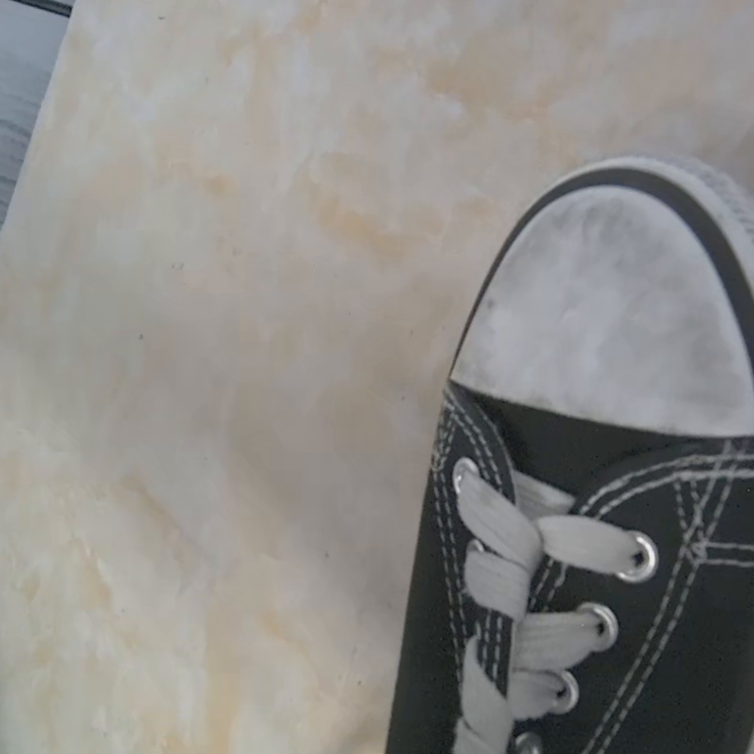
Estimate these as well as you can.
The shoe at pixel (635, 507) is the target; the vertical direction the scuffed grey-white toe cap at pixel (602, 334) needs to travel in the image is down.
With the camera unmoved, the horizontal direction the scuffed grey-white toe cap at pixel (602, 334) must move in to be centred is left.
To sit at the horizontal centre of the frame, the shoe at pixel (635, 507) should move left.
